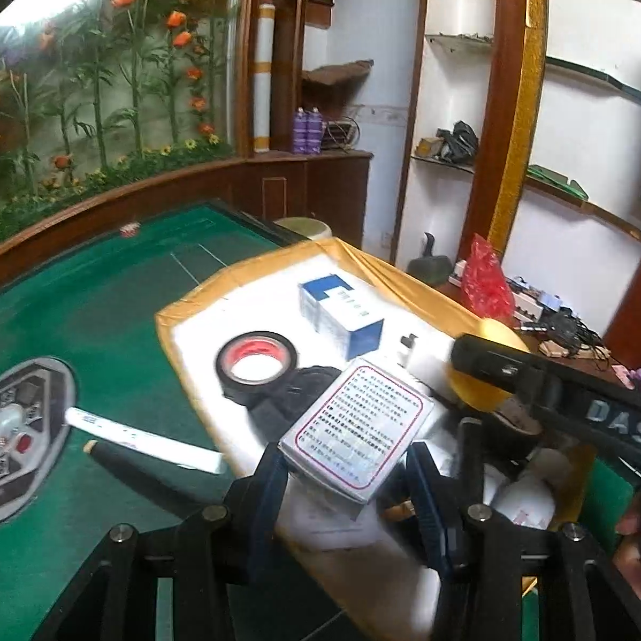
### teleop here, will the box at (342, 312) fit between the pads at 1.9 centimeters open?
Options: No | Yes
No

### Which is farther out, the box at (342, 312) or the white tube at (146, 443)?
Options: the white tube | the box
the box

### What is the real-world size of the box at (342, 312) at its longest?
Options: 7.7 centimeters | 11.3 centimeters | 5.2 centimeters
7.7 centimeters

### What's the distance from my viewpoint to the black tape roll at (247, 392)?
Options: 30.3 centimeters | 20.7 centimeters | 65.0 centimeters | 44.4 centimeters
20.7 centimeters

